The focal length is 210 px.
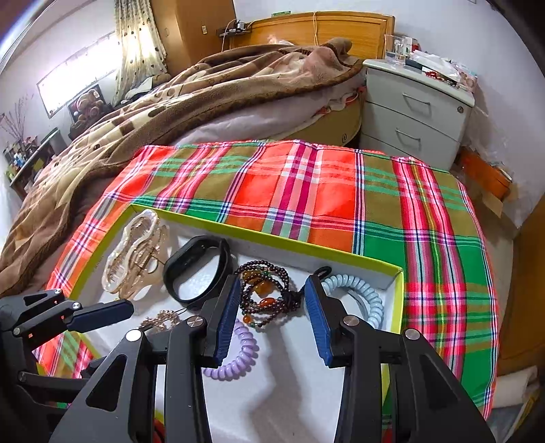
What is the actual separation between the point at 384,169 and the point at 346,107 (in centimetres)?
56.7

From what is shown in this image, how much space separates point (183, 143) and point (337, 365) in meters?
0.490

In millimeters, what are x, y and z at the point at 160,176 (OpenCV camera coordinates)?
(-167, -80, 280)

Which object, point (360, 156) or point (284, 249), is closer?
point (284, 249)

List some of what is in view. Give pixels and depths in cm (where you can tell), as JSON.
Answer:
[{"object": "dark bead bracelet", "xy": [266, 296]}, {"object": "gold rhinestone hairpin", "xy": [159, 318], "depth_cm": 14.7}, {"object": "brown blanket", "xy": [170, 102], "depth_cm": 65.6}, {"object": "grey drawer cabinet", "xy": [415, 112], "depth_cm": 49.2}, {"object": "black band", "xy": [197, 269]}, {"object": "purple coil tie", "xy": [235, 361]}]

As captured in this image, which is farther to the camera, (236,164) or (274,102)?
(274,102)

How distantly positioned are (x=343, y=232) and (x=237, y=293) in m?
0.117

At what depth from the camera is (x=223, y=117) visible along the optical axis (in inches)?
17.57

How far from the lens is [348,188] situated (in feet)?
0.683

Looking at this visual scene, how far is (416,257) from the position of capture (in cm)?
15.6

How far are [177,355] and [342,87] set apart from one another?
78.9 cm

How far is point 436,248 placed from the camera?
0.154 m

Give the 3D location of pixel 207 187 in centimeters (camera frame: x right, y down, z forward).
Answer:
(-7.4, -4.8, 23.3)

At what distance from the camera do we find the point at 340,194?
205 millimetres

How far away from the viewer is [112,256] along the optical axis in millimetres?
155

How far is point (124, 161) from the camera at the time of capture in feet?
1.289

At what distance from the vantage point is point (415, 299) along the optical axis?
134 mm

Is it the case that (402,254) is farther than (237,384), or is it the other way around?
(402,254)
